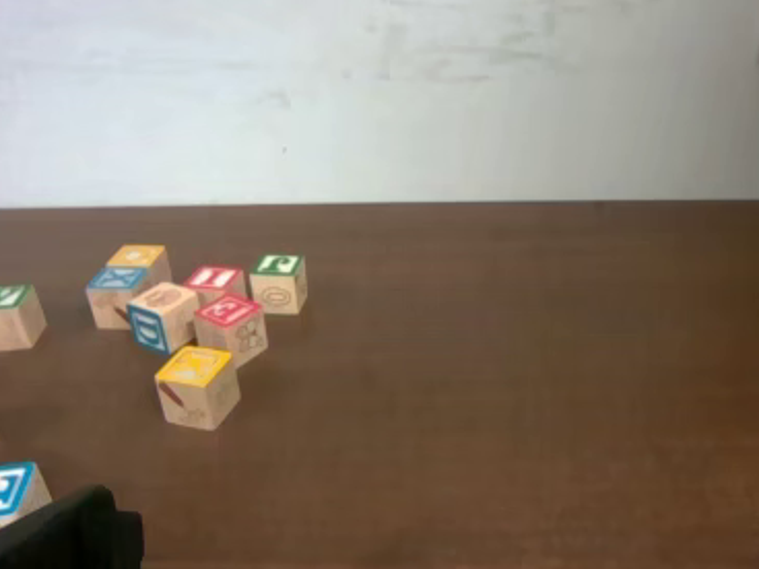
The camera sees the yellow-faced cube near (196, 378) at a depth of 35 cm.
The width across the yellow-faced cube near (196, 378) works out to 4 cm.
